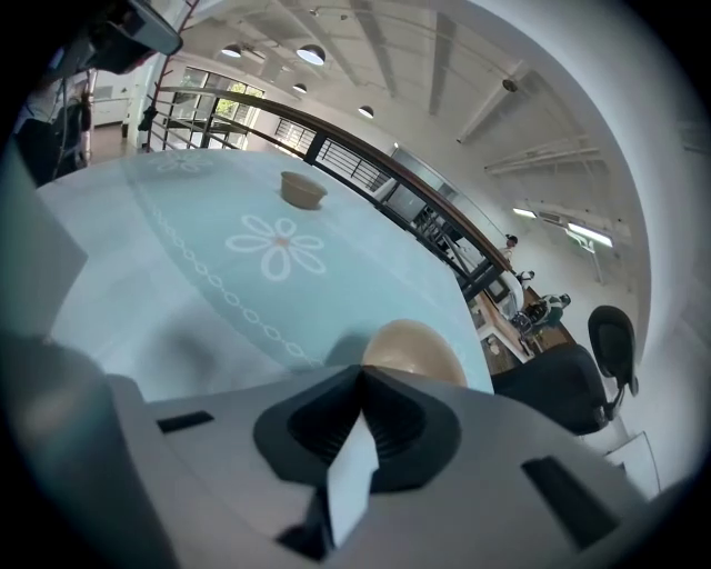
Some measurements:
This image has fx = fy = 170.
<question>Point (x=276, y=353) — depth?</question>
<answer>13.6 cm</answer>
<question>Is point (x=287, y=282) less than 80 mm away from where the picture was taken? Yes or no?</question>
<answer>no</answer>
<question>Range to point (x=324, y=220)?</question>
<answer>37.3 cm</answer>
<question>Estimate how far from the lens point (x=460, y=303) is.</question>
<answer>52.3 cm</answer>
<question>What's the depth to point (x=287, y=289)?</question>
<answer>19.1 cm</answer>
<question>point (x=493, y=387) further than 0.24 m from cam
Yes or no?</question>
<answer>yes</answer>
